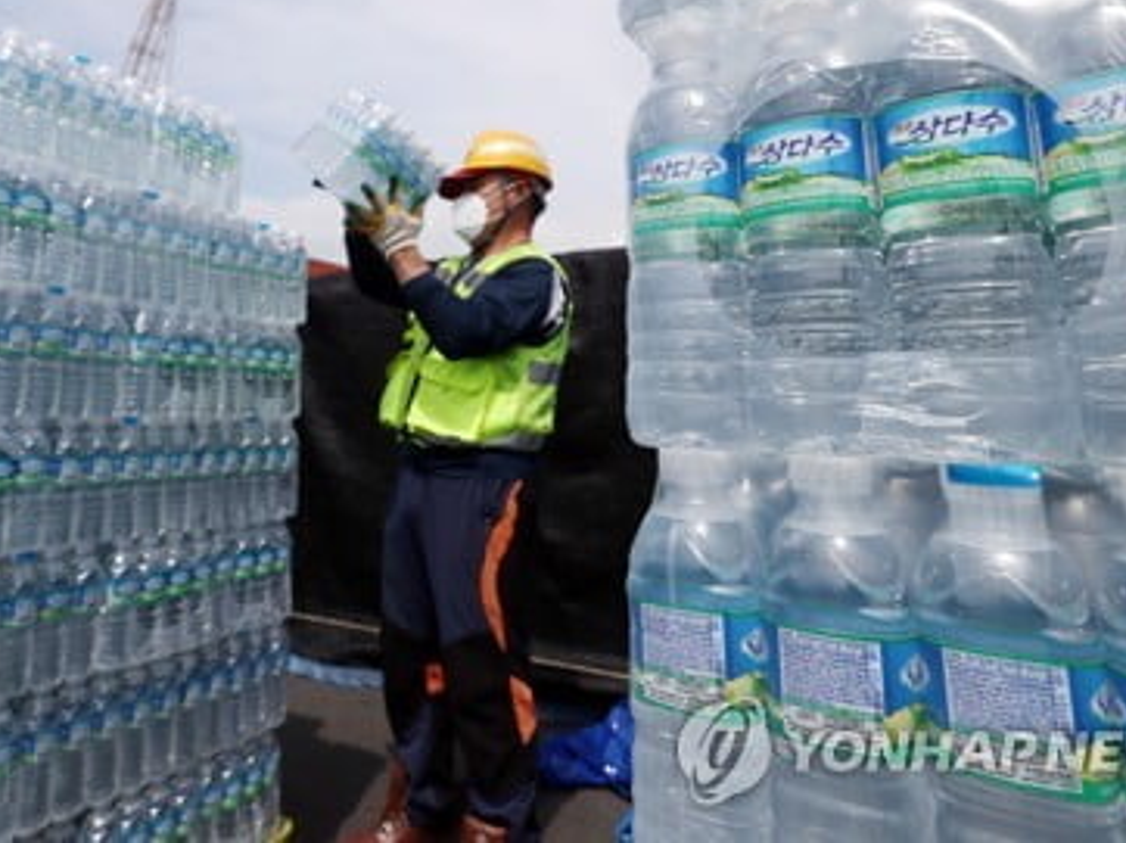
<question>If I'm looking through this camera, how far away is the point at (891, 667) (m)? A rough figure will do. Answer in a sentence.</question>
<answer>Looking through the camera, the point at (891, 667) is about 1.1 meters away.</answer>
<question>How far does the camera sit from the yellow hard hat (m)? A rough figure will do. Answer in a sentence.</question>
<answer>The distance between the lens and the yellow hard hat is 2.2 meters.</answer>
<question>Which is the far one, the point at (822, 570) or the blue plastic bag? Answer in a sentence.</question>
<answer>Comparing the blue plastic bag and the point at (822, 570), the more distant object is the blue plastic bag.</answer>
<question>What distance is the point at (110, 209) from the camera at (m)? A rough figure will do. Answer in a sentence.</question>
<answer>In this image, the depth of the point at (110, 209) is roughly 1.9 meters.</answer>
